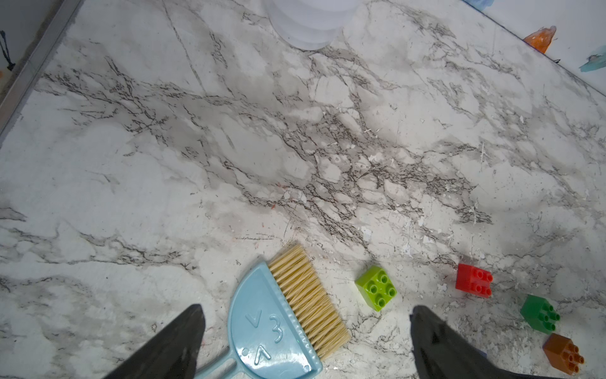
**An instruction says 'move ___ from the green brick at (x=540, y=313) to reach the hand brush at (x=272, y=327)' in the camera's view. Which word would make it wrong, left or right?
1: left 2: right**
2

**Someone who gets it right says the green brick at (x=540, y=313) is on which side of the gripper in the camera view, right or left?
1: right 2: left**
1

